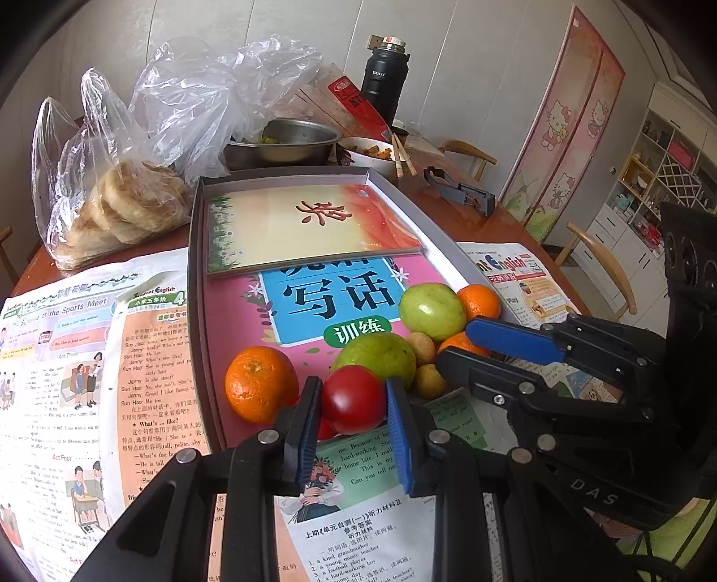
camera depth of the spot at pixel 299,83:
30.8cm
depth at the red tomato at 352,401:
10.6cm
line length the red tomato at 352,401 to the grey tray at 194,277:
14.3cm
3D distance between the spot at pixel 429,526 and the spot at pixel 542,183:
212.6cm
the spot at pixel 208,326 minus the spot at pixel 429,526 depth:
4.9cm
depth offset the grey tray at 194,277 relative to the spot at pixel 297,540:
6.4cm
